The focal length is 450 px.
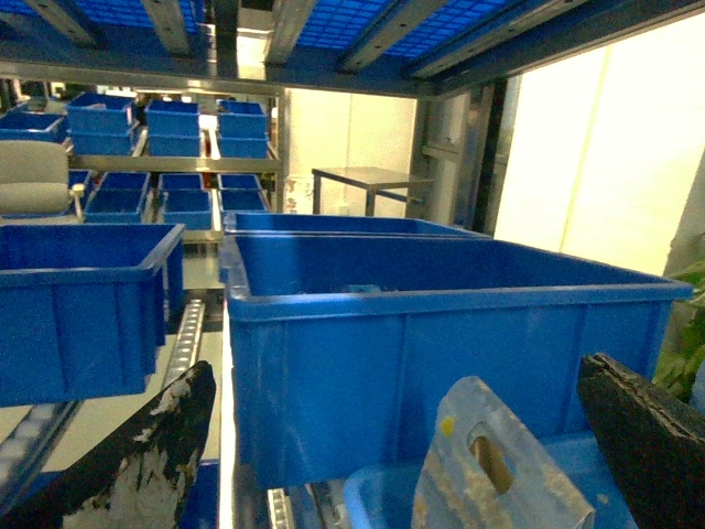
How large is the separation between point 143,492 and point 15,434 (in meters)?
0.555

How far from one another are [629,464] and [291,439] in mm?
309

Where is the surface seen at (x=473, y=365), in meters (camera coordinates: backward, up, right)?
(-0.389, -0.082, 0.099)

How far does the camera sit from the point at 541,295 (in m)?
0.387

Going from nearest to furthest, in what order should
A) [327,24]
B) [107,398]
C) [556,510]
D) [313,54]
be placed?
[556,510], [107,398], [327,24], [313,54]

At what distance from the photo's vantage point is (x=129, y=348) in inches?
22.00

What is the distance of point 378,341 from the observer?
0.352 metres

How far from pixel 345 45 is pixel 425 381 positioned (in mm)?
657

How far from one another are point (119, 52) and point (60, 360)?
20.69 inches

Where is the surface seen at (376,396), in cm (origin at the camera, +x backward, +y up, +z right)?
(-36.6, -10.2, 1.3)

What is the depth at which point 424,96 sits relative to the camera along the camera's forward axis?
37.78 inches

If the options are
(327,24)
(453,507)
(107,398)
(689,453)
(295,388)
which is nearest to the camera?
(689,453)

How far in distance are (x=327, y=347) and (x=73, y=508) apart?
11.09 inches

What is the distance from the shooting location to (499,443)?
233 millimetres

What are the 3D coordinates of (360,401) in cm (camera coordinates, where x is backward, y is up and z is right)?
(-36.4, -10.6, 0.0)

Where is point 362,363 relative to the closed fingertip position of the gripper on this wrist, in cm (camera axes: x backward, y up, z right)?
(-25.4, -5.0, -0.7)

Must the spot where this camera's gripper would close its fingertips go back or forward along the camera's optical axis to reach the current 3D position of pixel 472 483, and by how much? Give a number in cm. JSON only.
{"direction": "forward", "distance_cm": 13.8}

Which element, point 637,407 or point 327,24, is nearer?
point 637,407

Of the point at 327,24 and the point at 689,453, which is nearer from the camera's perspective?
the point at 689,453

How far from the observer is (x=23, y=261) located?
0.849 m

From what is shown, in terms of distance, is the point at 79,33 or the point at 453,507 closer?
the point at 453,507

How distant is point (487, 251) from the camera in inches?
30.43

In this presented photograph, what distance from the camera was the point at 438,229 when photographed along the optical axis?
0.906 meters

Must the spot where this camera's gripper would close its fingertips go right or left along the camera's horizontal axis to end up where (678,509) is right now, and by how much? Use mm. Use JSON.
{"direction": "right", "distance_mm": 45}

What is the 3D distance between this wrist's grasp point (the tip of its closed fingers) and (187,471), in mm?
48

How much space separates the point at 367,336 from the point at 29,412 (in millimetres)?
453

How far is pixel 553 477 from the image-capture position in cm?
19.9
